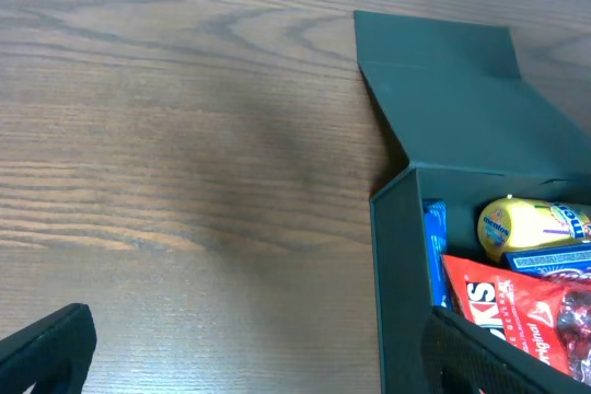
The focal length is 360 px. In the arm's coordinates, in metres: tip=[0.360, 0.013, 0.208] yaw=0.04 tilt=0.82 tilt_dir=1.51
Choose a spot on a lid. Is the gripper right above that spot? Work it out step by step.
Lid: at (474, 122)
Where the gripper would land: (224, 328)
Offset right in the picture ≈ 0.224 m
Offset up in the picture ≈ 0.184 m
Picture right, in the arm's axes = (cos(yaw), sin(yaw)) = (cos(0.04), sin(0.04)) = (0.999, 0.040)
Picture up, in the arm's axes = (-sin(yaw), cos(yaw)) = (-0.040, 0.999)
Move = offset right × picture right + offset up × picture up = 0.224 × (0.999, 0.040) + 0.184 × (-0.040, 0.999) = (0.216, 0.193) m
New position = tip + move = (0.360, 0.013) + (0.216, 0.193) = (0.576, 0.206) m
Distance to move = √(0.216² + 0.193²) = 0.290 m
Lined up (within 0.02 m)? 0.290 ≥ 0.02, so no
